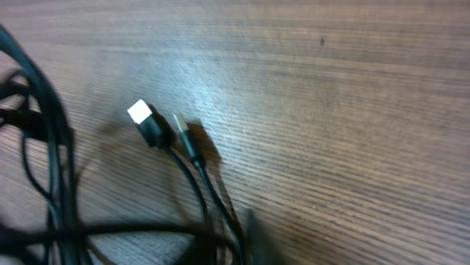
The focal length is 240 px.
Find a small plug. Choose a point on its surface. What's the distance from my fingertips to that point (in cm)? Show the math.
Where the fingertips would meet: pixel (232, 219), depth ≈ 9.5 cm
Small plug: pixel (156, 132), depth ≈ 13.9 cm
Forward = object depth − fingertip depth = 13.9 − 9.5 = 4.4 cm
Right of the fingertips ≈ -4.5 cm
Down from the fingertips ≈ -3.4 cm
Total distance = √(forward² + right² + down²) = √(4.4² + (-4.5)² + (-3.4)²) = 7.2 cm
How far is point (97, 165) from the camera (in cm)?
16.2
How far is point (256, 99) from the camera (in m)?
0.13
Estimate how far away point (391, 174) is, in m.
0.10
